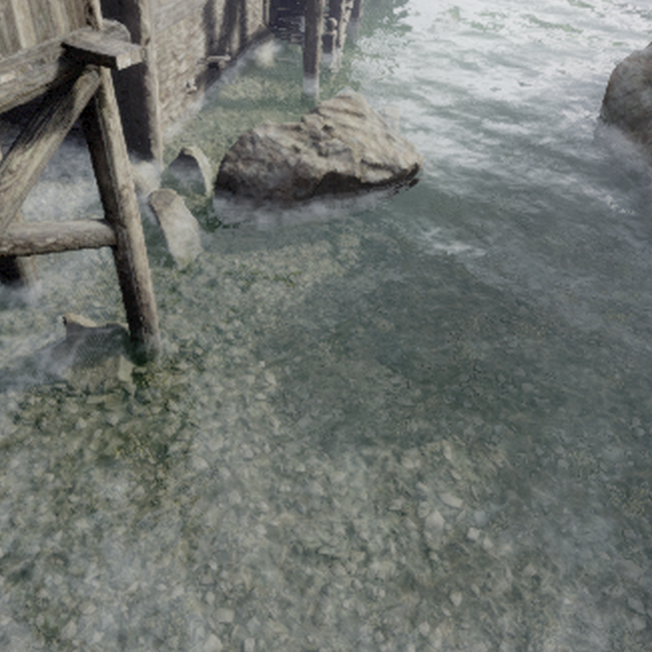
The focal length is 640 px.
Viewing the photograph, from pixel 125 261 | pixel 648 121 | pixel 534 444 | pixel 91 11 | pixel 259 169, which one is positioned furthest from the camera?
pixel 648 121

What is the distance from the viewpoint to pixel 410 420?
29.7ft

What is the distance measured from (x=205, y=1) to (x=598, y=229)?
380 inches

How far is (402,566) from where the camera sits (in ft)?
24.7

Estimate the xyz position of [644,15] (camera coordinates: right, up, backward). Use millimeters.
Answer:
(11586, 11430, -24571)

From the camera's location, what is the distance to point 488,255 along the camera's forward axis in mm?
12491

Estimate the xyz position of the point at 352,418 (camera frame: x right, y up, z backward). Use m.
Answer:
(0.32, -1.30, -9.11)

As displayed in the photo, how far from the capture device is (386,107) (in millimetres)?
15569

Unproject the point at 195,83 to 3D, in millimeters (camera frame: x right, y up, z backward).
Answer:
(-3047, 5559, -14511)

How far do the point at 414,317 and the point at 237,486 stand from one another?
4409 millimetres

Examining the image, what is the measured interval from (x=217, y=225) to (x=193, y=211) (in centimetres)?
59

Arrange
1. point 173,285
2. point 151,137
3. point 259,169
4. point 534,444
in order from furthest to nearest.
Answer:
1. point 151,137
2. point 259,169
3. point 173,285
4. point 534,444

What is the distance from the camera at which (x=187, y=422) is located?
28.3 feet

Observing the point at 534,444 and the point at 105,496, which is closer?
the point at 105,496

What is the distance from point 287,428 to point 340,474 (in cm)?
96

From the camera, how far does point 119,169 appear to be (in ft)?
24.3

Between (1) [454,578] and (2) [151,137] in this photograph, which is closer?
(1) [454,578]

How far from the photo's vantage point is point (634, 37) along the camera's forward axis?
2277 cm

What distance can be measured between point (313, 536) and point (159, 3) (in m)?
10.2

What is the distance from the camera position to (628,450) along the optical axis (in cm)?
923

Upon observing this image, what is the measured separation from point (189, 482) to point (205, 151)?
8.25 metres

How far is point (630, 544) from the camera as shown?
809cm

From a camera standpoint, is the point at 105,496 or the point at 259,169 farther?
the point at 259,169
